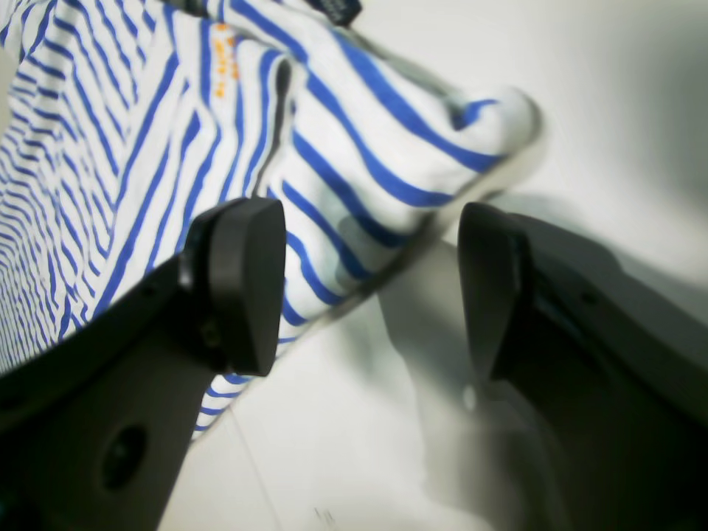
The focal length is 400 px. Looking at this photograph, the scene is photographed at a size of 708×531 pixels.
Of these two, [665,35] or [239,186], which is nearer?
[665,35]

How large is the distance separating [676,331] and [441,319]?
6.4 cm

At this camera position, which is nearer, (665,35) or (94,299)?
(665,35)

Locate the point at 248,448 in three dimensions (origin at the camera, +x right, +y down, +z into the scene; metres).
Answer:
(-0.053, 0.092, 0.206)

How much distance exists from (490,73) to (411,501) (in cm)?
15.0

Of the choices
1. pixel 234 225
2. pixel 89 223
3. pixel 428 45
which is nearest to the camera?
pixel 234 225

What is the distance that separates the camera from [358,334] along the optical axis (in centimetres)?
16.0

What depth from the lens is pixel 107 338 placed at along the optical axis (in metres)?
0.07

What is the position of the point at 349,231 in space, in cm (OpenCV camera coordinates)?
(-0.2, -1.2, 14.2)

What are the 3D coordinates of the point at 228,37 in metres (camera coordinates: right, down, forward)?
(-0.049, -0.090, 0.161)

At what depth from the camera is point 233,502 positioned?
218mm

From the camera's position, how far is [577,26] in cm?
10.3

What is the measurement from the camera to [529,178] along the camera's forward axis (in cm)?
11.6

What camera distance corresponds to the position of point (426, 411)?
14.4 centimetres

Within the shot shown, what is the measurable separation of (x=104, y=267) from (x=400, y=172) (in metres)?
0.23

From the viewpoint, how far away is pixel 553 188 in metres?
0.11

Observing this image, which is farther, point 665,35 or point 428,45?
point 428,45

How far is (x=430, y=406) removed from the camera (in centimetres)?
14.3

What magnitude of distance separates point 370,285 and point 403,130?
5.8 centimetres

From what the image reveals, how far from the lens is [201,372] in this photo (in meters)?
0.09

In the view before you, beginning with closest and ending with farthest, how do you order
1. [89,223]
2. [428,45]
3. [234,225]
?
[234,225] → [428,45] → [89,223]

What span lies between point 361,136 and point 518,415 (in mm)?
102

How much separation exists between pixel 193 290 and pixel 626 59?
115mm
